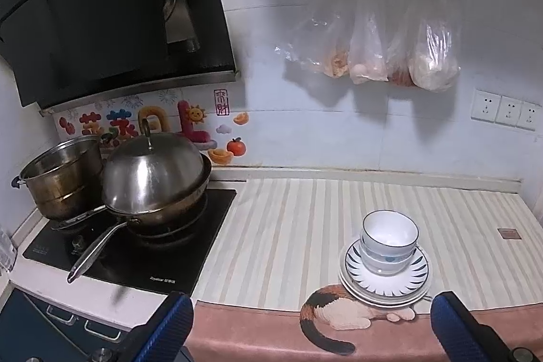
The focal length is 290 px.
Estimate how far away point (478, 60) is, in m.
0.613
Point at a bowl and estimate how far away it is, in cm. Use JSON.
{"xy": [389, 234], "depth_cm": 56.8}
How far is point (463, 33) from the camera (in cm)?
57.5
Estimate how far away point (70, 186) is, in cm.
59.7
